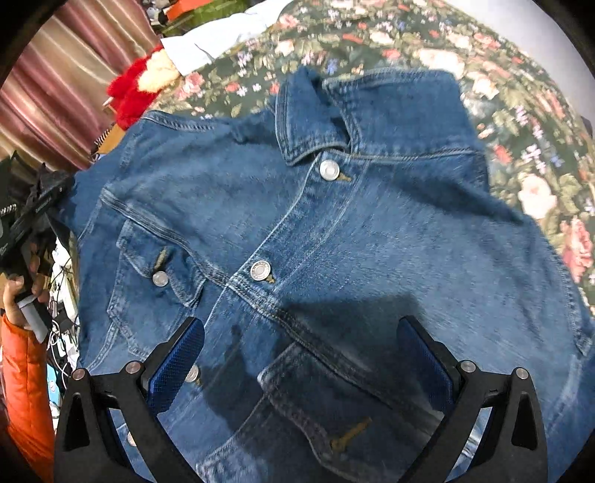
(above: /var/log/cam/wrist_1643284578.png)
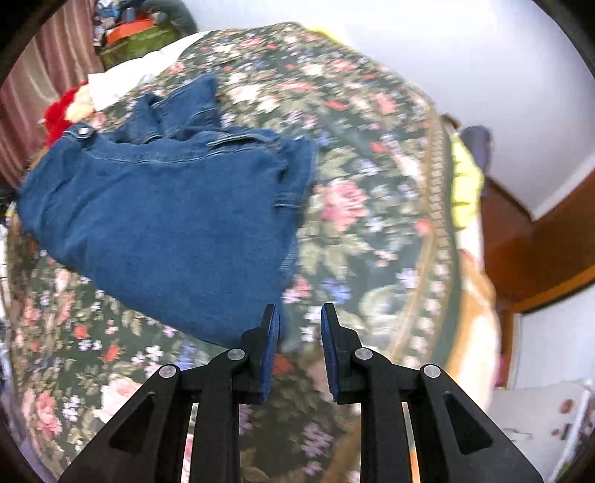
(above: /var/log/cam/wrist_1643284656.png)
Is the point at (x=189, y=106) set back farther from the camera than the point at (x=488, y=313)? yes
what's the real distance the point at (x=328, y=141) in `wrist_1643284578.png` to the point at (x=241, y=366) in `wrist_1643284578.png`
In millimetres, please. 184 mm
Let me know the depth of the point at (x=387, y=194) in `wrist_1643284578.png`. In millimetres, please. 156 mm
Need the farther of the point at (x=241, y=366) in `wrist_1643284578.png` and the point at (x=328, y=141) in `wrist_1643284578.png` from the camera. the point at (x=328, y=141) in `wrist_1643284578.png`
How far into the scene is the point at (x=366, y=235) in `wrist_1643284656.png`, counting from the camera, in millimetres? 220 mm
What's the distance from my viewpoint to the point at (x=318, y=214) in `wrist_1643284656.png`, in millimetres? 229 mm
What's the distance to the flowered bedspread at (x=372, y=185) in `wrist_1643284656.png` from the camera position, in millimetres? 235 mm
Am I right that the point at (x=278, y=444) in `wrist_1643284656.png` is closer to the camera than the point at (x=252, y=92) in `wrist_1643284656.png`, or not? yes
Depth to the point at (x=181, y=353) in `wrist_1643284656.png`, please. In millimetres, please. 153 mm
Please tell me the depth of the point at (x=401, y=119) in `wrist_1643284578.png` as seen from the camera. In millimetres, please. 140 mm
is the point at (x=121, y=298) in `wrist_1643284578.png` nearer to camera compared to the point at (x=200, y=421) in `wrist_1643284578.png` no
